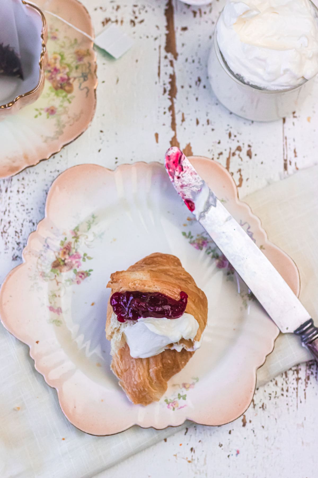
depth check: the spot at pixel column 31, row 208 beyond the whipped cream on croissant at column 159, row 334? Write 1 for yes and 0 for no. 1
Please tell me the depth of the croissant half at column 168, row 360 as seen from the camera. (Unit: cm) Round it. around 43 cm
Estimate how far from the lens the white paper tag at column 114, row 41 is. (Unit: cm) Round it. around 49 cm
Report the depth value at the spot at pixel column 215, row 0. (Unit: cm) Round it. around 50 cm
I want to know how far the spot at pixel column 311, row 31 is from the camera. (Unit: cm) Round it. around 43 cm
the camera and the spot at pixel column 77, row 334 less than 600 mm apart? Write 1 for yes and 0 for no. 1
